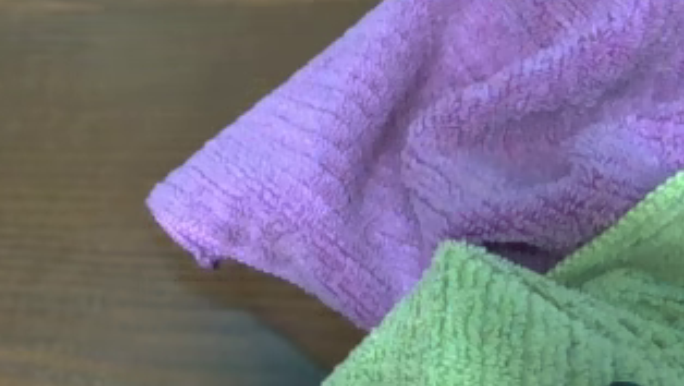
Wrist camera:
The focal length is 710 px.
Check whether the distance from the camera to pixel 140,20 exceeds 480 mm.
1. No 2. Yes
1

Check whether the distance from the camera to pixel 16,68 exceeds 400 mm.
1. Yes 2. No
2

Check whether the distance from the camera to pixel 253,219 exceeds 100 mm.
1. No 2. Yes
2

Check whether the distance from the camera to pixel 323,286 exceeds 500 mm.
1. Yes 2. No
2

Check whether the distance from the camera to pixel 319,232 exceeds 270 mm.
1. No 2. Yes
1

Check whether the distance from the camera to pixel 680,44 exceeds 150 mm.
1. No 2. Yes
2

